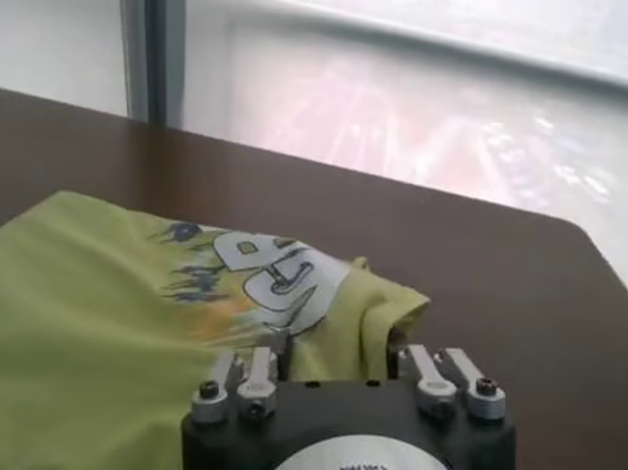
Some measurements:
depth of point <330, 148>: 72.9cm.
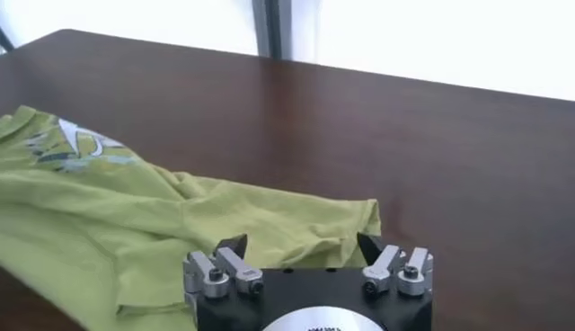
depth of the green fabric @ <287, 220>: 33.5cm.
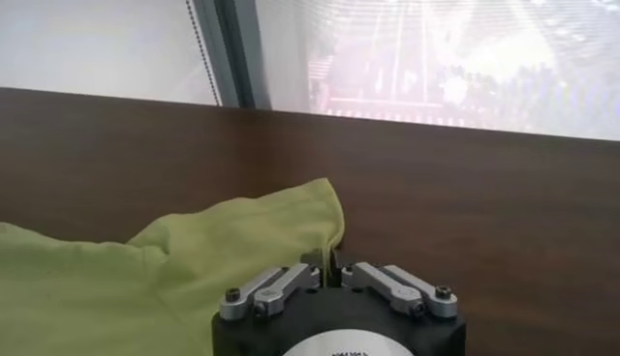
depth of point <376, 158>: 29.4cm.
